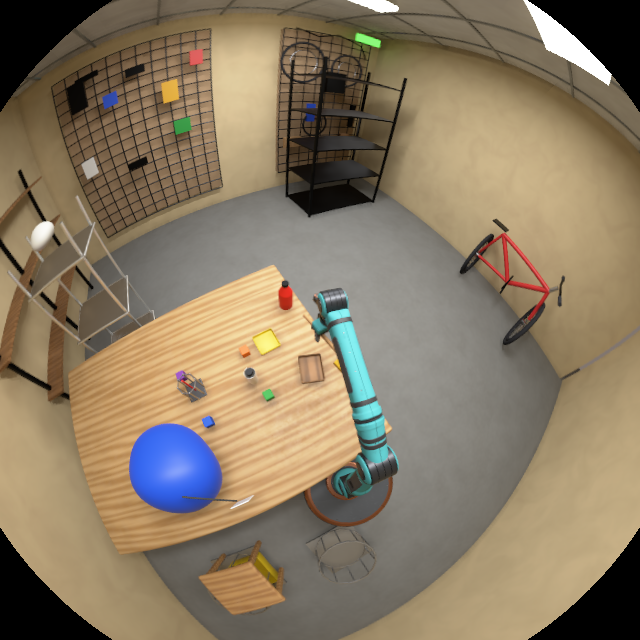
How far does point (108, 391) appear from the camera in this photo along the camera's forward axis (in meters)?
1.00

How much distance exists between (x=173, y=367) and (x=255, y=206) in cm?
303.5

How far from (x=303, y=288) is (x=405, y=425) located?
1747mm

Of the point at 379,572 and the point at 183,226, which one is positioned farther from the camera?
the point at 183,226

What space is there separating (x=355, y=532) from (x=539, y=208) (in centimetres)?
409.4

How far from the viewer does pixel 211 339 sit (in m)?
1.29

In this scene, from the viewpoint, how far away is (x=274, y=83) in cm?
205.8

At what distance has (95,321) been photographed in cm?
110.9

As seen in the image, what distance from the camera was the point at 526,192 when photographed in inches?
71.27

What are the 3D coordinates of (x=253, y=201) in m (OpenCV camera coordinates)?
(-1.120, -1.995, 3.409)

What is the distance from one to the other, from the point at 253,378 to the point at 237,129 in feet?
11.70

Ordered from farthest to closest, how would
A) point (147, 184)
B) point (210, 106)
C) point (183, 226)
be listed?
point (183, 226) → point (147, 184) → point (210, 106)

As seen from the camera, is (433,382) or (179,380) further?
(433,382)

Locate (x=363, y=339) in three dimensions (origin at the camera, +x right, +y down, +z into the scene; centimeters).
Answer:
(43.1, 19.3, 224.6)

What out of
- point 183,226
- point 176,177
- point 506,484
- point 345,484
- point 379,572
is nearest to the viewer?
point 345,484

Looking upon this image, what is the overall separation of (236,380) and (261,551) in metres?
1.52

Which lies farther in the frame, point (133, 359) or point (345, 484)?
point (133, 359)

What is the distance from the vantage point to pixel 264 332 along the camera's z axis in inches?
53.09

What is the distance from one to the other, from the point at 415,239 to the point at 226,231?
2.87m

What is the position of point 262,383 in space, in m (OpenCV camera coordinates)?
(-0.314, 0.346, 1.195)

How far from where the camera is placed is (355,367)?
0.63 m

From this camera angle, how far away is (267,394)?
3.671 ft

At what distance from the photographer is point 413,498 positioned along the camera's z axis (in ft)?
4.78
